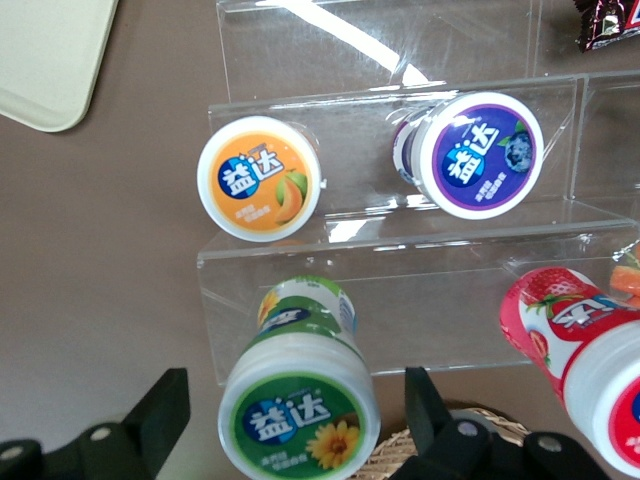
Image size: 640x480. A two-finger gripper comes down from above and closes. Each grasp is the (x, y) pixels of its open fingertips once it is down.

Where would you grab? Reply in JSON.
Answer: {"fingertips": [[444, 228], [473, 75]]}

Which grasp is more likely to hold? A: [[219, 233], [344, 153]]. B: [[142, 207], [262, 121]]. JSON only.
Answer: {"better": "A", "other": "finger_hits_object"}

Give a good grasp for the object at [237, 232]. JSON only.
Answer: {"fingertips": [[225, 108], [307, 238]]}

